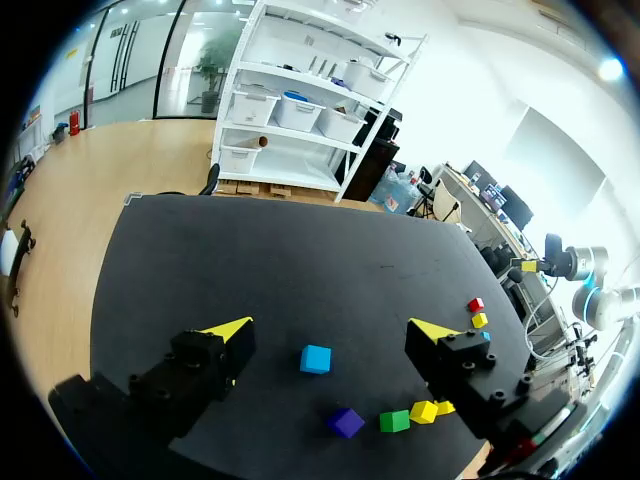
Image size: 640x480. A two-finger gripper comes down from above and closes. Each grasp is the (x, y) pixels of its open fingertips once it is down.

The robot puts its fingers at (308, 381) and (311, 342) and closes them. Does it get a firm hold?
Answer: Yes

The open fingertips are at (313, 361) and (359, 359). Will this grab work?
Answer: No

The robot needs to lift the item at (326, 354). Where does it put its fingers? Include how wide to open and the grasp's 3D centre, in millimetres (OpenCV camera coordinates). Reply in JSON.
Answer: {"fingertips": [[291, 358], [331, 364]], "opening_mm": 55, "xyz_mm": [-23, 152, 243]}

